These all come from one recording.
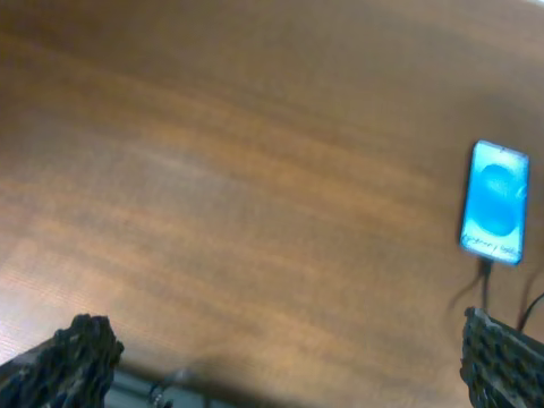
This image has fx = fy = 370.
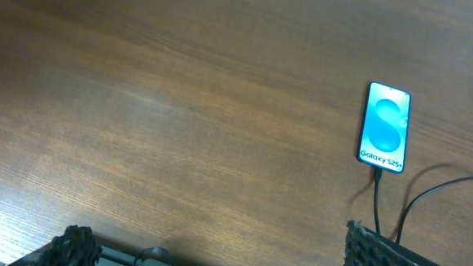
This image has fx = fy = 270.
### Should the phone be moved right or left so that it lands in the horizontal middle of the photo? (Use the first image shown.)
left

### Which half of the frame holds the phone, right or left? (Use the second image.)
right

